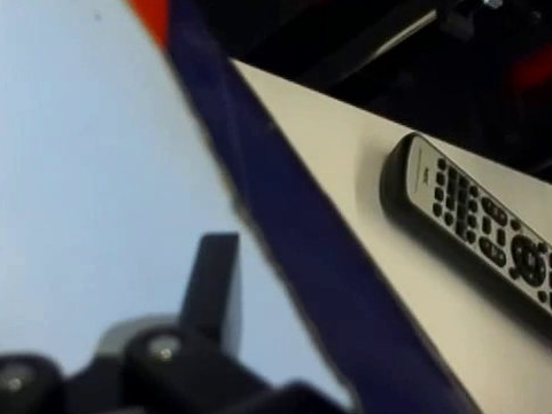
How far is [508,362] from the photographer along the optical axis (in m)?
0.450

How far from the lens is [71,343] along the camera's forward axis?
0.233 m

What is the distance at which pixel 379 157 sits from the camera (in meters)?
0.437

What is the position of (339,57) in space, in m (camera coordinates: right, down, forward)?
(0.035, -0.083, 0.463)

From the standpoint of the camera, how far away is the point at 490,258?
0.437 meters

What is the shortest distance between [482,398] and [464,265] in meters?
0.068

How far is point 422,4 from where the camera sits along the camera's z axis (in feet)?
1.385

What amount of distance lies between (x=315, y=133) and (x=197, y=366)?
303 millimetres

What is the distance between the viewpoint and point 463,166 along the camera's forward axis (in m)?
0.493

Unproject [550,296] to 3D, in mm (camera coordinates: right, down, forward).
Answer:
(152, 49, 464)

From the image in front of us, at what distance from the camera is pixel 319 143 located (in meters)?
0.408

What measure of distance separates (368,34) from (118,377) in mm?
363

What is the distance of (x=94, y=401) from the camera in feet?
0.377

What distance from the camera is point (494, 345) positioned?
446 millimetres

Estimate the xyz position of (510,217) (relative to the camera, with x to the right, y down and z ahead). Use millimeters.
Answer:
(131, 6, 466)
